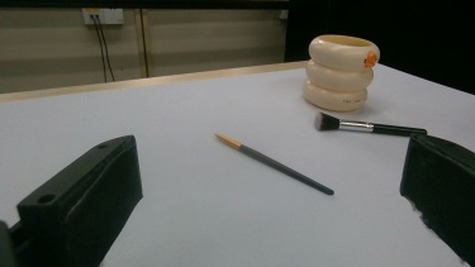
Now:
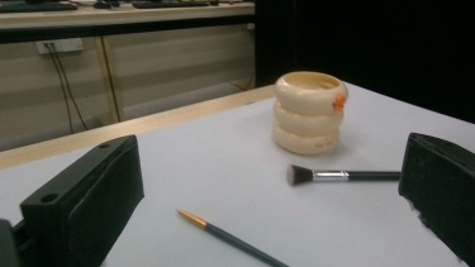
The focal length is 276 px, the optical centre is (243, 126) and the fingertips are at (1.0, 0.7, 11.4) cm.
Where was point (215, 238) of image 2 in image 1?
[247, 158]
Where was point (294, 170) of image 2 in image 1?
[322, 116]
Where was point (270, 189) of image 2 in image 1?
[298, 132]
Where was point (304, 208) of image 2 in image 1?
[330, 147]
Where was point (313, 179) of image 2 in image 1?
[339, 127]
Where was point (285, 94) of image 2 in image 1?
[319, 50]
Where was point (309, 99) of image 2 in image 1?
[342, 54]
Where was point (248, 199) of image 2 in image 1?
[278, 135]
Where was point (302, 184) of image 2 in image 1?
[328, 130]
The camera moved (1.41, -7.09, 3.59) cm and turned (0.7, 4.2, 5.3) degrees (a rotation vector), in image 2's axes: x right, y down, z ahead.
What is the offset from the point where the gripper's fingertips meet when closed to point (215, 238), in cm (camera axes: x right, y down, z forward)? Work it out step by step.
Match in image 1: (247, 158)
Lens distortion: small
Corrected for the turn = (247, 158) rotated by (-0.7, -4.2, -5.3) degrees = (230, 162)
Disparity in y = 162 - 238 = -76 px
Pixels from centre = 162 - 126 = 36 px
Depth = (focal length · move down - pixels from centre · move ahead) / disparity = (276 · (-7.09) - 36 · 3.59) / (-76) = (-1956.84 - 129.24) / (-76) = -2086.08 / (-76) = 27.4 cm
Right of the camera = (x - centre x) · depth / focal length = (215 - 243) · 27.4 / 276 = -2.8 cm
Down from the camera = (y - centre y) · depth / focal length = (238 - 126) · 27.4 / 276 = 11.1 cm
Offset = (right, down, depth) - fingertips = (-2.8, 11.1, 27.4) - (1.0, 0.7, 11.4) = (-3.8, 10.4, 16.0) cm
Between the fingers? no
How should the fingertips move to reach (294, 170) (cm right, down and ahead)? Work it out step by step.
Match in image 1: (322, 116)
Lens distortion: small
Corrected for the turn = (322, 116) rotated by (-0.7, -4.2, -5.3) degrees = (299, 113)
Disparity in y = 113 - 170 = -57 px
Pixels from centre = 113 - 126 = -13 px
Depth = (focal length · move down - pixels from centre · move ahead) / disparity = (276 · (-7.09) - (-13) · 3.59) / (-57) = (-1956.84 - (-46.67)) / (-57) = -1910.17 / (-57) = 33.5 cm
Right of the camera = (x - centre x) · depth / focal length = (294 - 243) · 33.5 / 276 = 6.2 cm
Down from the camera = (y - centre y) · depth / focal length = (170 - 126) · 33.5 / 276 = 5.3 cm
Offset = (right, down, depth) - fingertips = (6.2, 5.3, 33.5) - (1.0, 0.7, 11.4) = (5.2, 4.6, 22.1) cm
Between the fingers? no
